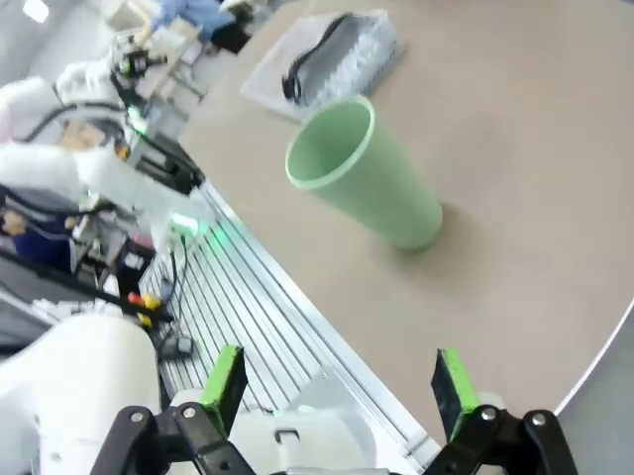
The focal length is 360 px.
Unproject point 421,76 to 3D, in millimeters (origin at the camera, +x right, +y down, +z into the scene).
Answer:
(156, -244, 456)

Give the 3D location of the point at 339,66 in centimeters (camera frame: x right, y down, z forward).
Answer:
(4.2, -27.4, 49.7)

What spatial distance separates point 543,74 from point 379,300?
319 millimetres

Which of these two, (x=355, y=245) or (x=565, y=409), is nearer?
(x=565, y=409)

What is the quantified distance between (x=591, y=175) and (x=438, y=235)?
0.560 ft

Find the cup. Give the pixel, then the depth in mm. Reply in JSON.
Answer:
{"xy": [371, 177], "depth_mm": 275}

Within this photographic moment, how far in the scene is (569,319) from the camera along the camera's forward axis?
23.6cm

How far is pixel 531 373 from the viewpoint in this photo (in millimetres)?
244

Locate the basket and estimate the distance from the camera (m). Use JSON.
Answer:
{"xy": [371, 49], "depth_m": 0.482}

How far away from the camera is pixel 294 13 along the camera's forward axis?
3.102 ft

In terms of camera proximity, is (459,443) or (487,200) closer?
(459,443)

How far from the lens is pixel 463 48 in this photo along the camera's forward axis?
410 mm

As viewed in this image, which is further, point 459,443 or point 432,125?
point 432,125

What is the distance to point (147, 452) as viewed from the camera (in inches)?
3.06

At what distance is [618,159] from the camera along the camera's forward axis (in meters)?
0.229

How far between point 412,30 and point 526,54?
0.764ft

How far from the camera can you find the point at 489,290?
0.300 metres

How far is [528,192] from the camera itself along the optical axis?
0.972 ft

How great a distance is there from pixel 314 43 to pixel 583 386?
2.328ft
